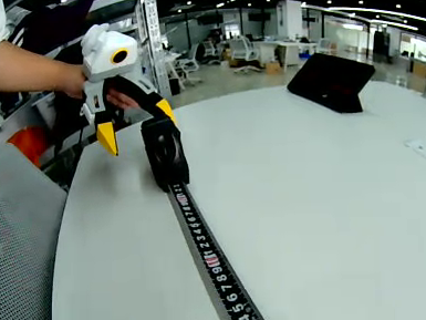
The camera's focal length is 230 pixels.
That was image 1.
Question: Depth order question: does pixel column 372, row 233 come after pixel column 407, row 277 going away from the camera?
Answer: Yes.

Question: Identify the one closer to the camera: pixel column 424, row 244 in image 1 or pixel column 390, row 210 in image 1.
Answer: Pixel column 424, row 244 in image 1.

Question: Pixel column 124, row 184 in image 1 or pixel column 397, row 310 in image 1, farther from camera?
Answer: Pixel column 124, row 184 in image 1.

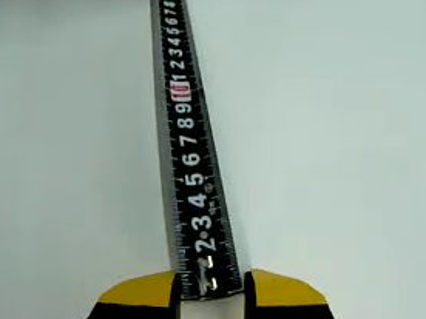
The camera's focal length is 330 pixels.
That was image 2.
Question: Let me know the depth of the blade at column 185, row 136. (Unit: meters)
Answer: About 0.157 meters.

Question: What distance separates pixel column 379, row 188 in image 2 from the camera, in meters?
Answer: About 0.157 meters.

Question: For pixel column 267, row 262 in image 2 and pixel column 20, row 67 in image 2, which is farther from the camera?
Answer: Pixel column 20, row 67 in image 2.

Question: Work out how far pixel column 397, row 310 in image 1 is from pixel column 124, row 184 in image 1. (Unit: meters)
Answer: About 0.374 meters.

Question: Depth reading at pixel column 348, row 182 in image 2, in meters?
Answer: About 0.159 meters.

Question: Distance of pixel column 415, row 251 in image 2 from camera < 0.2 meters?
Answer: Yes.

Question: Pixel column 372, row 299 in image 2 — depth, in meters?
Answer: About 0.134 meters.

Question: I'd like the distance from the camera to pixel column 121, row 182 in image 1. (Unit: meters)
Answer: About 0.354 meters.

